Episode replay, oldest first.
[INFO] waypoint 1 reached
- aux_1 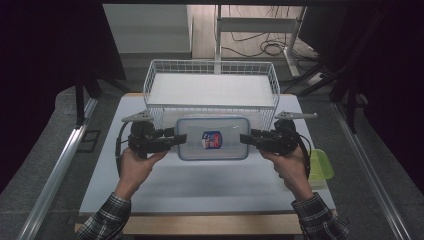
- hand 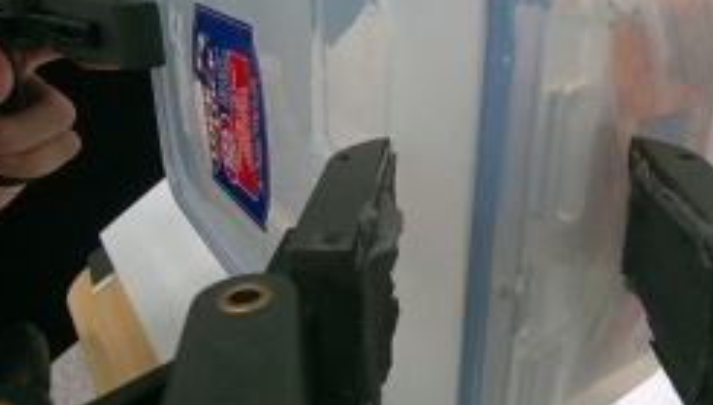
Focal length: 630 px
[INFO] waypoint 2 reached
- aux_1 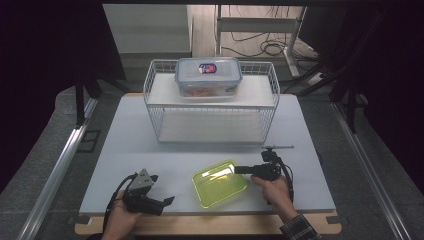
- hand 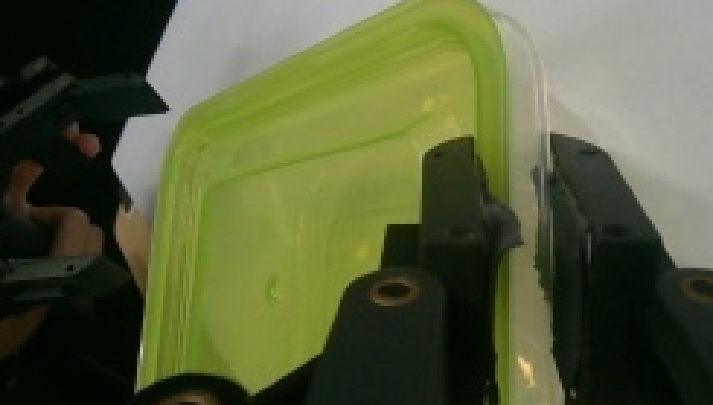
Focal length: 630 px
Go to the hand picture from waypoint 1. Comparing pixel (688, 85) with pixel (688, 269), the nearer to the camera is pixel (688, 269).
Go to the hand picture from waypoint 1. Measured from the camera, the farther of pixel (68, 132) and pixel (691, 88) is pixel (68, 132).
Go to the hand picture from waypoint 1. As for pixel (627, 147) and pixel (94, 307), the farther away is pixel (94, 307).
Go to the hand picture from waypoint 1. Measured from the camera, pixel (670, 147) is 4 inches away.
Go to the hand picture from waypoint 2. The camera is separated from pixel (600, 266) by 3 inches.
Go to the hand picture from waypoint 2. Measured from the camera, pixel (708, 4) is 5 inches away.
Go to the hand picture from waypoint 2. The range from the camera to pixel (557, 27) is 7 inches.
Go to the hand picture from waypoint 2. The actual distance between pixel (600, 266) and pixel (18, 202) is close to 13 inches.
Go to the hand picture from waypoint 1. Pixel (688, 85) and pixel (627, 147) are 1 inch apart.
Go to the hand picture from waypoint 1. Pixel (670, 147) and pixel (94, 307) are 21 inches apart.
